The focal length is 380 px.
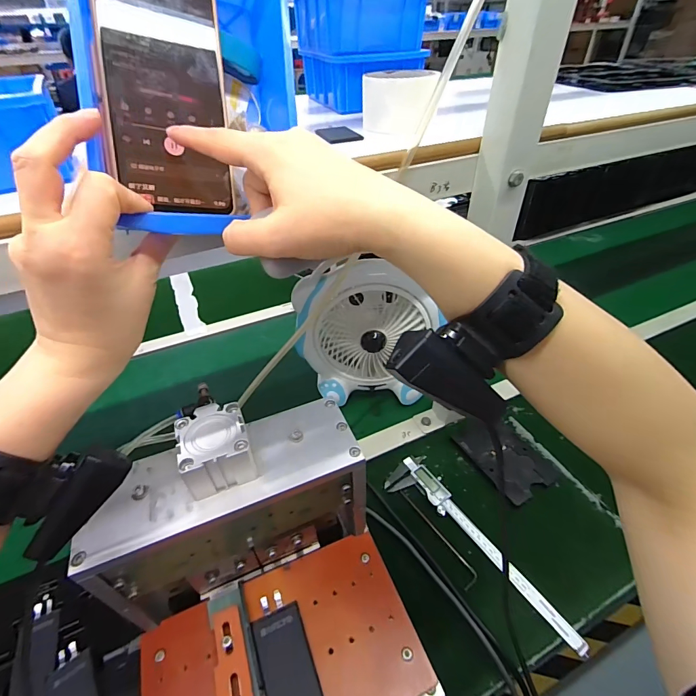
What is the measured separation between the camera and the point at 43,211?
0.19 metres

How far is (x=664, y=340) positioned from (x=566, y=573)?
969 mm

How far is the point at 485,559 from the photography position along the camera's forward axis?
48.8 centimetres

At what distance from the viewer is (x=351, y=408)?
2.268ft

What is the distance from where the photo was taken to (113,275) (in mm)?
217

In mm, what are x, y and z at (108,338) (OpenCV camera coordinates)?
(-145, -6, 230)

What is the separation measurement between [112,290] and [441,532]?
1.614 ft

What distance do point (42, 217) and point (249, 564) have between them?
34.3 centimetres

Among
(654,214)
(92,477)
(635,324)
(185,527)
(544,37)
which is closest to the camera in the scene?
(92,477)

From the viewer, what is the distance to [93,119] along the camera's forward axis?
20.9 cm

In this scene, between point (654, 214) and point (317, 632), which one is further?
point (654, 214)

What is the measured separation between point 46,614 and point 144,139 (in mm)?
545

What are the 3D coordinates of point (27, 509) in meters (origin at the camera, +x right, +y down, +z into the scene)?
(-0.186, 0.094, 0.220)

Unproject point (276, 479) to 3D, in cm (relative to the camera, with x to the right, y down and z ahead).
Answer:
(-5.9, 10.9, 31.4)

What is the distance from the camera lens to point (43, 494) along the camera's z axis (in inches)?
8.97

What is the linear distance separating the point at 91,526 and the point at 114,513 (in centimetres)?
1.6

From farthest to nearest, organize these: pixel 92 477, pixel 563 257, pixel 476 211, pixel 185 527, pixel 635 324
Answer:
pixel 563 257 → pixel 635 324 → pixel 476 211 → pixel 185 527 → pixel 92 477

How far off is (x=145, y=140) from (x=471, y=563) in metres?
0.56

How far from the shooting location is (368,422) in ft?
2.23

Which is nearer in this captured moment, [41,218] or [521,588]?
[41,218]

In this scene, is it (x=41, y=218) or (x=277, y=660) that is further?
(x=277, y=660)

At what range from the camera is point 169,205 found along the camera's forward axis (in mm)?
258

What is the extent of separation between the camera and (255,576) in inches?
14.88
